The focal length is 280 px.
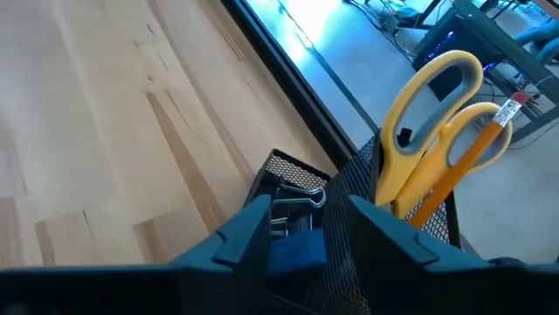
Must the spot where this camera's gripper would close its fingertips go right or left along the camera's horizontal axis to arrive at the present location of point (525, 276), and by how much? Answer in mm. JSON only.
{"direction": "right", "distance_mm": 21}

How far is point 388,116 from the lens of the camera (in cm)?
15.6

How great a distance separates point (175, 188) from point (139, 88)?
0.331 ft

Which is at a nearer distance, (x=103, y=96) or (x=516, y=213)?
(x=103, y=96)

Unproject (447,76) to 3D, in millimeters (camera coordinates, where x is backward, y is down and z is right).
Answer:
(-2306, -665, 1329)

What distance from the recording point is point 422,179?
162 millimetres

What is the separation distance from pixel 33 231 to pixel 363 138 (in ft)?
5.42

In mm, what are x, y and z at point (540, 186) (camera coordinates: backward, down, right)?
(-2166, 223, 1965)

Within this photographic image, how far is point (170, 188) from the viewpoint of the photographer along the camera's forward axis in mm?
206

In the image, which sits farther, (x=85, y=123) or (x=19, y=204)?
(x=85, y=123)

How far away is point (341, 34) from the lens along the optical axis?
232.4 centimetres

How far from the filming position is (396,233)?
74mm

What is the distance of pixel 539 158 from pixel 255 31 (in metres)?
3.06

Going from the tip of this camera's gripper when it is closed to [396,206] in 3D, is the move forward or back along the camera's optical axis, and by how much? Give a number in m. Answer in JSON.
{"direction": "forward", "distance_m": 0.058}

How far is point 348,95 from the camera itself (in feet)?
6.14

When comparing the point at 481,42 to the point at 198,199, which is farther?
the point at 481,42

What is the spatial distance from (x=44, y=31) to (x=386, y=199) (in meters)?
0.30

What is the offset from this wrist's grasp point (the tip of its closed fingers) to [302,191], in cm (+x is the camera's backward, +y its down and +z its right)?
(-11.1, 0.7, 0.3)

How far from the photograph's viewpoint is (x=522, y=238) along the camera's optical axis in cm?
172.2

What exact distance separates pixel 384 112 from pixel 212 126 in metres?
1.86

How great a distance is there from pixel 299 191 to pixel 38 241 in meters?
0.17

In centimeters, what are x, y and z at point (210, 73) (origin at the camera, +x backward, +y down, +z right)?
(-29.0, -8.7, -7.6)

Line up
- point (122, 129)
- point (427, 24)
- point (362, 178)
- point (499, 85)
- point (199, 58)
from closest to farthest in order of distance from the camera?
point (362, 178)
point (122, 129)
point (199, 58)
point (499, 85)
point (427, 24)

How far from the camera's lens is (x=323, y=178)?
226 millimetres

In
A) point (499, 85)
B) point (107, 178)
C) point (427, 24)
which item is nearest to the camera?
point (107, 178)

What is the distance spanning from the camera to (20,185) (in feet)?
0.56

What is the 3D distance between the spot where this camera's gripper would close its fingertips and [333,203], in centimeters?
8.4
